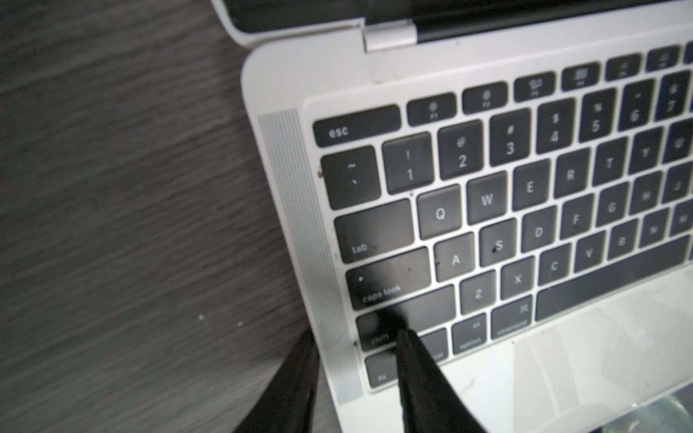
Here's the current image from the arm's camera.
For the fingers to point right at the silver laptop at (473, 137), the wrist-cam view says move up.
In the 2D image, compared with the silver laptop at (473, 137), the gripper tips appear lower.
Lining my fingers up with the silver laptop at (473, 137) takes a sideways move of 3.8 cm right.
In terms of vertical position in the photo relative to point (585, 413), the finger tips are further up.
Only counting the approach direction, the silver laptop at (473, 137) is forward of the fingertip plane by 1.5 cm.
